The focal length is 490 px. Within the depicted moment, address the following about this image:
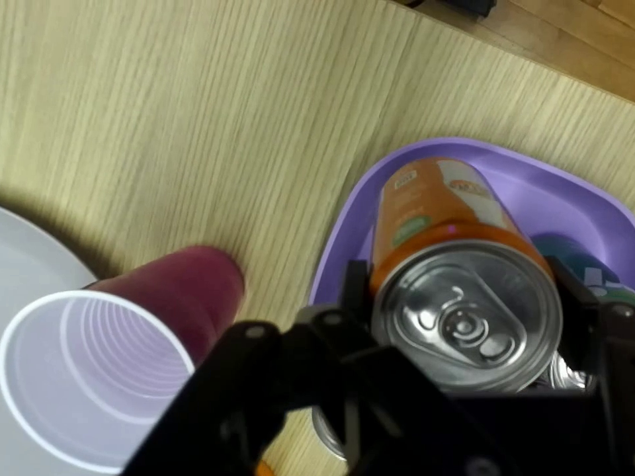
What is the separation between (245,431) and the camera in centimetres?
9.8

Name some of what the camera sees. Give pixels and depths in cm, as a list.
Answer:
- orange can (440, 205): 15.0 cm

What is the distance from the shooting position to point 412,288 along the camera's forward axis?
0.137 m

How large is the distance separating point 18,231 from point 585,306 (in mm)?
350

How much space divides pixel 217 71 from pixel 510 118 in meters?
0.177

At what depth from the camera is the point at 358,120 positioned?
29.1 cm

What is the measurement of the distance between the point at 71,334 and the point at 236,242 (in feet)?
0.358

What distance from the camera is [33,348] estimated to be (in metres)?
0.239

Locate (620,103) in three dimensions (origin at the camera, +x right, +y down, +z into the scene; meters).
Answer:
(0.174, -0.077, 0.264)

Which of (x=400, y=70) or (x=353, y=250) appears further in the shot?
(x=353, y=250)

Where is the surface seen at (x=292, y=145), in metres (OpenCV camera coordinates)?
(-0.015, -0.058, 0.302)

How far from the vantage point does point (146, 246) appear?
338mm

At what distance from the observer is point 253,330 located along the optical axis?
11.7 centimetres

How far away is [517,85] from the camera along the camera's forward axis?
0.271 m

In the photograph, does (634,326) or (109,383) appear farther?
(109,383)

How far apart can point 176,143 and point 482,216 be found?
0.747ft

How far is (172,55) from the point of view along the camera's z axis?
0.300 m

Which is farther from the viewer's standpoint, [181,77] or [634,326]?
[181,77]
